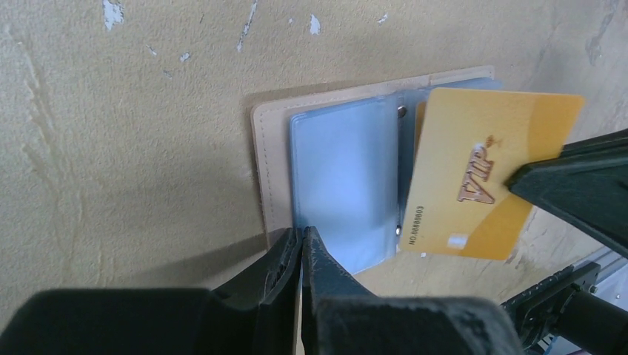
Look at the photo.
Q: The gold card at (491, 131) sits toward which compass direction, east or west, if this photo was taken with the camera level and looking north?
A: east
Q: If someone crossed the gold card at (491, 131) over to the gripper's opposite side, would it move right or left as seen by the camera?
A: left
